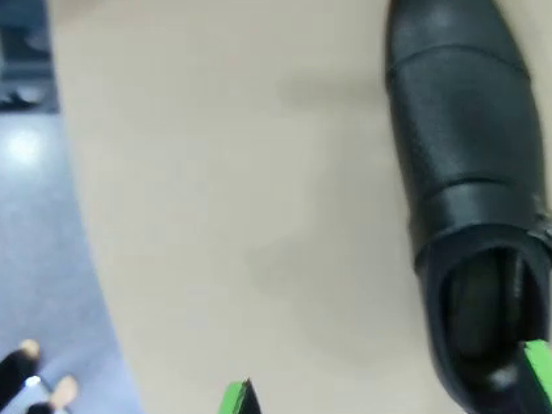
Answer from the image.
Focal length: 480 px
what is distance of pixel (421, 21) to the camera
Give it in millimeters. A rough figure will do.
240
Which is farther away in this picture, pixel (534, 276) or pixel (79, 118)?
pixel (79, 118)
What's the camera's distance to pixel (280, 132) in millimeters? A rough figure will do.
309
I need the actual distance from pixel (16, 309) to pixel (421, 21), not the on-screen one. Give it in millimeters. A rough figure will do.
1871
